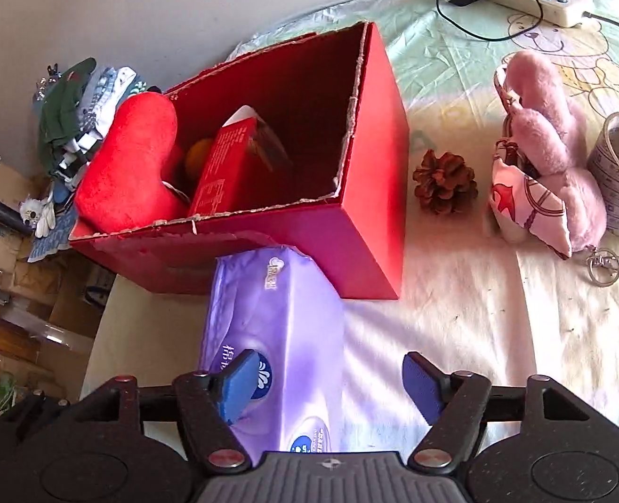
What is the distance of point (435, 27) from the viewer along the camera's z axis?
15.59 inches

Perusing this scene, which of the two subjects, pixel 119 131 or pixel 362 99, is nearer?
pixel 362 99

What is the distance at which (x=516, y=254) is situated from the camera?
223 millimetres

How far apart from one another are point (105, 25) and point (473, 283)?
928mm

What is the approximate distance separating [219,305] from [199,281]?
10.9 cm

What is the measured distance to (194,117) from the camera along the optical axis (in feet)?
1.168

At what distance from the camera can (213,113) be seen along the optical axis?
0.348 meters

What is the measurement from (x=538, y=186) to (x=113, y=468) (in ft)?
0.709

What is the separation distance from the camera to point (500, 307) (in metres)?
0.213

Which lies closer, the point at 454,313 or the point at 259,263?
the point at 259,263

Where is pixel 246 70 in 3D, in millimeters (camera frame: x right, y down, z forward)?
(-61, -168, 293)

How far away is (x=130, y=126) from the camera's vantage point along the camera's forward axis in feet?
0.944

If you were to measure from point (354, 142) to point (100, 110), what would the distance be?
0.628 meters

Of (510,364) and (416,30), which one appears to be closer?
(510,364)

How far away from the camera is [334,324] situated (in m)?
0.237

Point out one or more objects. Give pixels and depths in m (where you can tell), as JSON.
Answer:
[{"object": "pack", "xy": [275, 322], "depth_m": 0.179}, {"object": "red box", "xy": [370, 227], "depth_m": 0.192}, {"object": "red plush", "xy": [129, 163], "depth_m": 0.285}, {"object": "table", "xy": [543, 322], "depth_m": 0.193}, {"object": "pine cone", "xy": [445, 181], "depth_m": 0.241}, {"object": "orange ball", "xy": [200, 152]}]

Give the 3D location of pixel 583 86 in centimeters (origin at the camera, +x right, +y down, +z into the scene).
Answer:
(28.5, -18.3, 25.6)

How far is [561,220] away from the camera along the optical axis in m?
0.157
